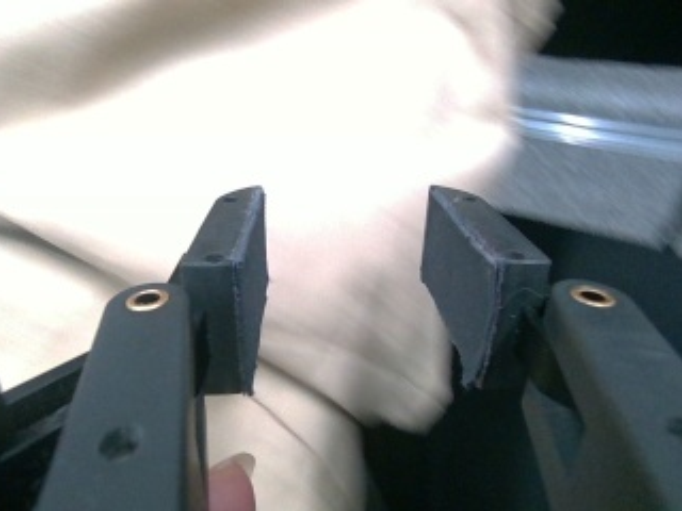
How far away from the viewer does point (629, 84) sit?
113.5cm

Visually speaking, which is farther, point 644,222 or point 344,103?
point 644,222

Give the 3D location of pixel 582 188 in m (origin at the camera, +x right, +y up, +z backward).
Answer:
(0.510, 0.142, -0.996)

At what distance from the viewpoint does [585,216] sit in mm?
958

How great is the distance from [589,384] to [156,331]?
0.061 m

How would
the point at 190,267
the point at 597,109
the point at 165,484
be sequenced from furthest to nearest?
the point at 597,109 > the point at 190,267 > the point at 165,484

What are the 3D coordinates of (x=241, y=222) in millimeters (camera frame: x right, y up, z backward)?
(-21, 7, -96)

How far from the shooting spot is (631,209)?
37.74 inches

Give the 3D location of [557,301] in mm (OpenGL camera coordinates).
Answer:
(35, -7, -75)

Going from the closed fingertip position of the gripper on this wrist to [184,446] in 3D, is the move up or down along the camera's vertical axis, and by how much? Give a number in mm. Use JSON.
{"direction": "down", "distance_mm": 26}

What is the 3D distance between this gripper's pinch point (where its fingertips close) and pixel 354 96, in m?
0.122

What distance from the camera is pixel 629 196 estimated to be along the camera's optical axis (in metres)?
0.976

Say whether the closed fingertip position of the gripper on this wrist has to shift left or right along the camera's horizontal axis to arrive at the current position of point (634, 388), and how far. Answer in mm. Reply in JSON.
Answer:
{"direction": "right", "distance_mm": 36}

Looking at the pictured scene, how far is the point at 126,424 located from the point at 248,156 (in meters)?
0.165

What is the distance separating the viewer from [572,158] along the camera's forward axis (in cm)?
103.9

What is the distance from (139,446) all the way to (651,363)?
0.212 feet

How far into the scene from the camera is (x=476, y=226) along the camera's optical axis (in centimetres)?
9.3

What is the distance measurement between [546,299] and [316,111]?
15.7 cm

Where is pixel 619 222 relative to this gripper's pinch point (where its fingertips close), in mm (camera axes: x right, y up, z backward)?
(555, 62, -837)

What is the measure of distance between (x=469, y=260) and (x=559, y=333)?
0.023m

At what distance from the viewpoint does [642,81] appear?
1.135 metres

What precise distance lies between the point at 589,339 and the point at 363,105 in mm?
165

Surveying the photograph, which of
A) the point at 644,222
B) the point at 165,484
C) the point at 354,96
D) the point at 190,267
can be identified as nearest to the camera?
the point at 165,484

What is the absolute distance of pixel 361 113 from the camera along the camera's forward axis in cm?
20.8

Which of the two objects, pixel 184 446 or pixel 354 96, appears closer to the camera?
pixel 184 446

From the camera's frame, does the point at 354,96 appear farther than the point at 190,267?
Yes

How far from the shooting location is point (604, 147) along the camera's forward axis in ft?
3.444
